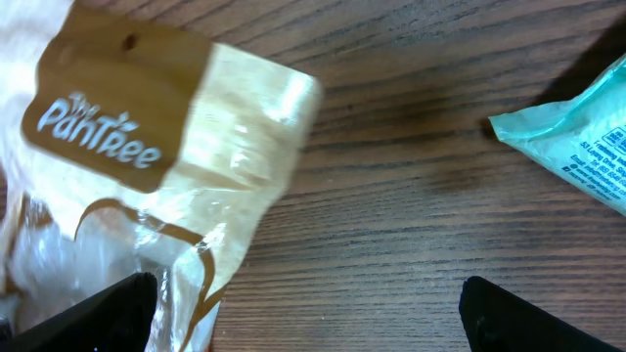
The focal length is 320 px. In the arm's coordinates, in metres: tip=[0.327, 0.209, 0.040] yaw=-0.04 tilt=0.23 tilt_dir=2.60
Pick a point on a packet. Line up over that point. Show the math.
Packet: pixel (568, 133)
Spot straight below the gripper: (332, 220)
Gap right in the image ≈ 0.068 m
Gap up in the image ≈ 0.047 m
Image right, in the arm's axes = (cos(yaw), sin(yaw)) = (cos(-0.04), sin(-0.04)) = (0.999, -0.040)
Image up, in the arm's axes = (-sin(yaw), cos(yaw)) = (0.040, 0.999)
Move = gap right · image right + gap up · image up = 0.068 · (0.999, -0.040) + 0.047 · (0.040, 0.999) = (0.070, 0.044) m
Goal = tip + move = (0.327, 0.209) + (0.070, 0.044) = (0.397, 0.253) m
Length of the move = √(0.070² + 0.044²) = 0.083 m
Lined up before the move (within 0.02 m)? 0.083 ≥ 0.02, so no
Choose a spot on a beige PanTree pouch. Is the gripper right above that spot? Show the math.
Beige PanTree pouch: pixel (155, 121)
Spot straight below the gripper: (332, 220)
Gap right in the image ≈ -0.079 m
Gap up in the image ≈ 0.041 m
Image right, in the arm's axes = (cos(yaw), sin(yaw)) = (cos(-0.04), sin(-0.04)) = (0.999, -0.040)
Image up, in the arm's axes = (-sin(yaw), cos(yaw)) = (0.040, 0.999)
Move = gap right · image right + gap up · image up = -0.079 · (0.999, -0.040) + 0.041 · (0.040, 0.999) = (-0.077, 0.044) m
Goal = tip + move = (0.327, 0.209) + (-0.077, 0.044) = (0.250, 0.253) m
Length of the move = √((-0.077)² + 0.044²) = 0.089 m
Lined up (within 0.02 m)? 0.089 ≥ 0.02, so no
